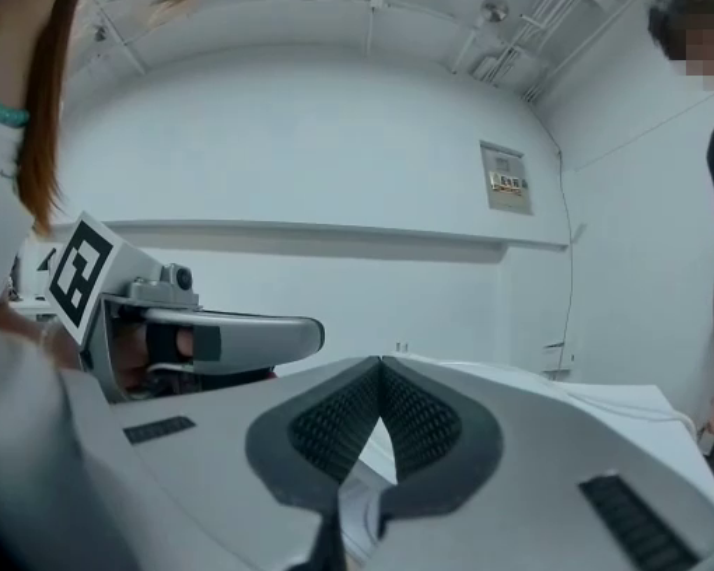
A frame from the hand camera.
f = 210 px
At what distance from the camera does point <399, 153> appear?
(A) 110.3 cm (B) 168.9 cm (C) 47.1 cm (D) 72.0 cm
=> (A)
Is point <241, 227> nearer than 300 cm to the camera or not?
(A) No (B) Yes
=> (B)
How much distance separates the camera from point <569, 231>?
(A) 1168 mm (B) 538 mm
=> (A)
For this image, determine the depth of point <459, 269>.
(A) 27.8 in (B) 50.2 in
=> (B)
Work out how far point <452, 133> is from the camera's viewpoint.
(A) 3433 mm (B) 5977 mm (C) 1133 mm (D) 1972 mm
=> (C)
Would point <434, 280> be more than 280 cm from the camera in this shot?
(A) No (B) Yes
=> (A)
